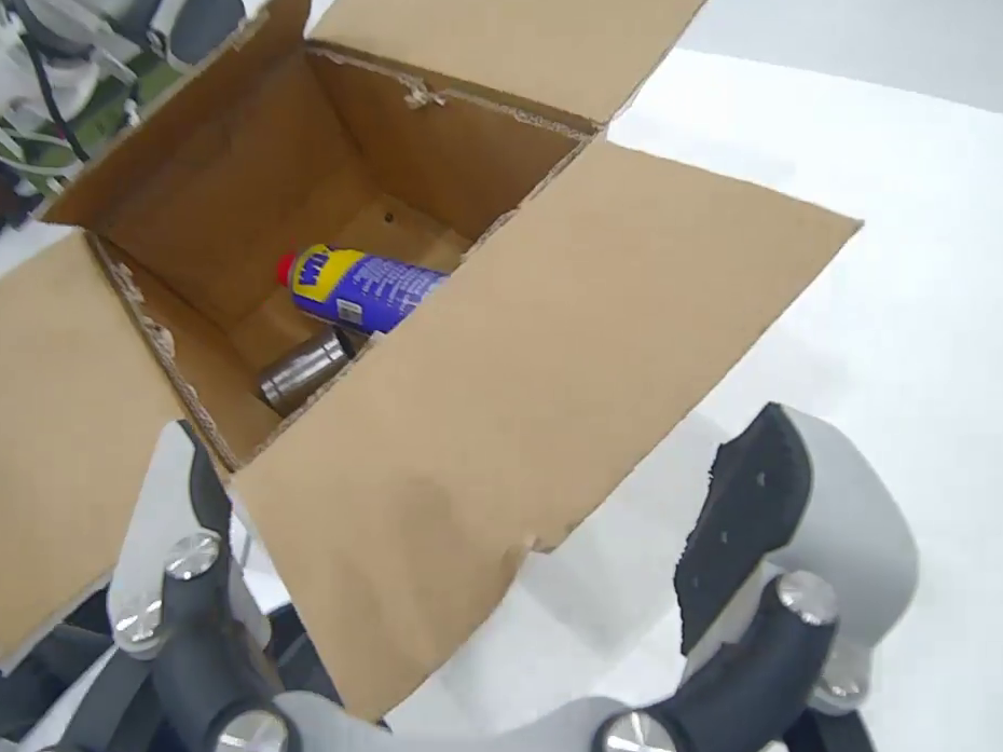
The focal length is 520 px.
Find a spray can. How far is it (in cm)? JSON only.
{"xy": [343, 287], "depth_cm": 40.4}
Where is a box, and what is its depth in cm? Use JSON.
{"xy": [439, 118], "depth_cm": 35.1}
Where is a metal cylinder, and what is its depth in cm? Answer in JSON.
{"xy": [319, 358], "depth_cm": 40.9}
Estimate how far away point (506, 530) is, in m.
0.167
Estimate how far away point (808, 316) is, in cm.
32.8
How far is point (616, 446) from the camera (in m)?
0.163
